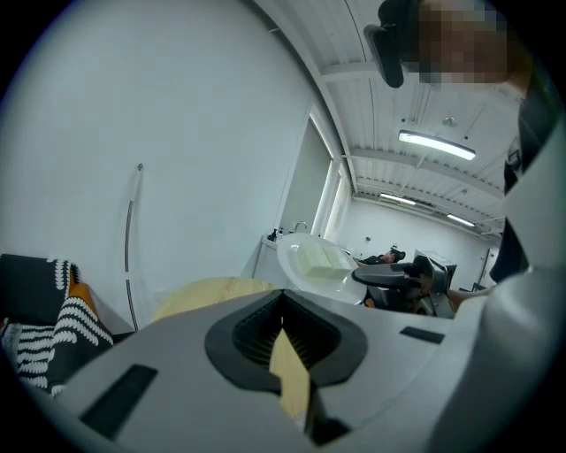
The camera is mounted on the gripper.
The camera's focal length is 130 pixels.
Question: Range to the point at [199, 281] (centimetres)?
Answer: about 47.3 centimetres

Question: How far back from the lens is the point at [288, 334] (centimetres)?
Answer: about 9.1 centimetres

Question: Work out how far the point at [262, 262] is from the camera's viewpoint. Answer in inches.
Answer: about 48.6 inches

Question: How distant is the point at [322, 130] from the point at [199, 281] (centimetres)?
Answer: about 239.0 centimetres

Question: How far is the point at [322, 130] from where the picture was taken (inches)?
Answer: about 71.1 inches

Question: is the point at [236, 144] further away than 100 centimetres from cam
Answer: no

